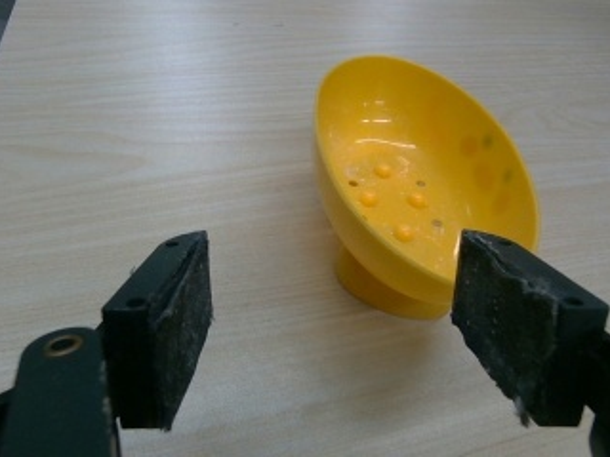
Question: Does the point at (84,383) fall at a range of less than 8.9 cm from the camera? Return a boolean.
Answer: True

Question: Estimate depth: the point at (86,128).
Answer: 21.8 cm.

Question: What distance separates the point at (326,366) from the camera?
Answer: 15.1 cm.

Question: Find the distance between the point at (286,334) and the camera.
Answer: 15.7 cm.

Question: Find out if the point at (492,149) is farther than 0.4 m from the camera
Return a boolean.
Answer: False

